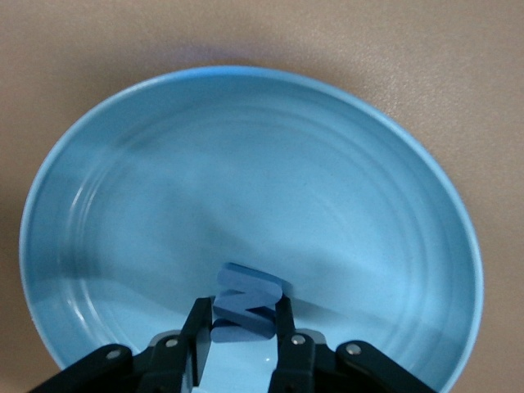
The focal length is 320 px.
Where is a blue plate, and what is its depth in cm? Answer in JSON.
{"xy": [263, 169], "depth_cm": 13.5}
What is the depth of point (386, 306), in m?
0.14
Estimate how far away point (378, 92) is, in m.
0.12
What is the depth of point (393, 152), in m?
0.12
